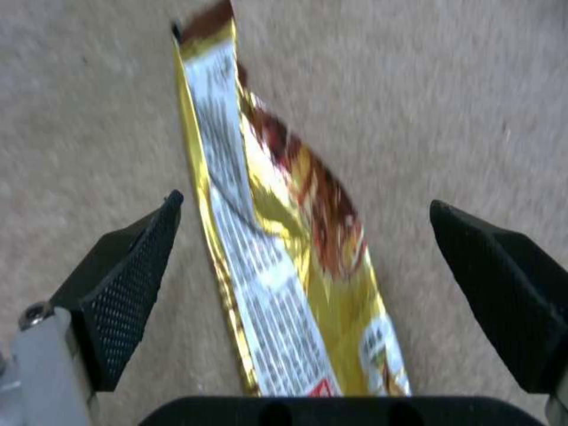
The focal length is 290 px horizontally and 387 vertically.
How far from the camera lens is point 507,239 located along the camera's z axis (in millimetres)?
88

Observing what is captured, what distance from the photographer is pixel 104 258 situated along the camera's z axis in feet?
0.269

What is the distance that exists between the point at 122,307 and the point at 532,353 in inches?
4.35

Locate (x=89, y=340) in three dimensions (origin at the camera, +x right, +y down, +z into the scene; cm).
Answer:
(-4.7, 2.3, 6.8)

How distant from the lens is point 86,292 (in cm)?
7.1

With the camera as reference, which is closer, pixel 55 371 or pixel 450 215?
pixel 55 371

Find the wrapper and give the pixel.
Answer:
(284, 248)

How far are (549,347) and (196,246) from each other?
154 mm

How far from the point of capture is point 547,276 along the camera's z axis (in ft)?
0.252

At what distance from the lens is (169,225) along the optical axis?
0.110 meters

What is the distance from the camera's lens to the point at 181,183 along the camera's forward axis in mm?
174

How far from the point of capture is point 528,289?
7.5cm

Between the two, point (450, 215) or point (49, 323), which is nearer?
point (49, 323)

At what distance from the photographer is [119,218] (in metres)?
0.164

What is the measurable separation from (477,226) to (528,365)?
3.4 centimetres

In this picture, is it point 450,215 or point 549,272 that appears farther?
point 450,215

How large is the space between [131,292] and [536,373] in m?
0.111

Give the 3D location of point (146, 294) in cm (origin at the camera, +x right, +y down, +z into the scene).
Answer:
(-4.5, 2.0, 9.3)
